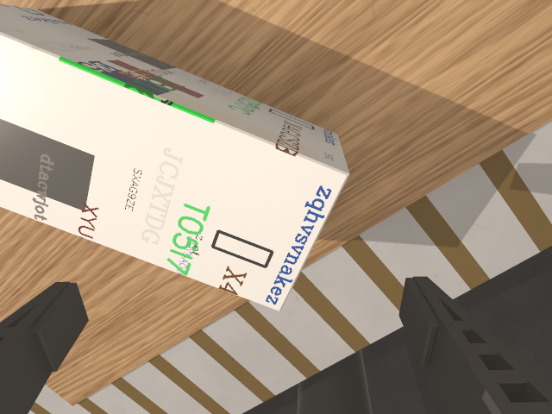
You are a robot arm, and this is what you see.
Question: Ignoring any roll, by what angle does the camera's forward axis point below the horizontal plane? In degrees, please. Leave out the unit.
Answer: 66

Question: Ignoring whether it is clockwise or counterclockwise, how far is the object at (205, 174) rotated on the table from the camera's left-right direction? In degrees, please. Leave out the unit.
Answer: 21

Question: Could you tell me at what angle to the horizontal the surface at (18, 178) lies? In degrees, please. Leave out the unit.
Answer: 0

